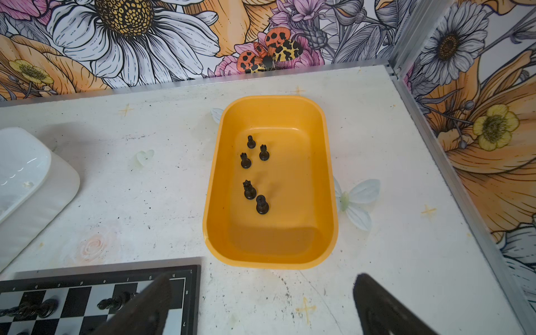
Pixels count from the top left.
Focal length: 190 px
Suppose a half-photo thumbnail must include the part of the white oblong plastic tub at (x=40, y=182). Which half, left or right, should it show?
Answer: left
The white oblong plastic tub at (x=40, y=182) would vanish from the frame earliest under a pan in which direction, left or right?
Answer: right
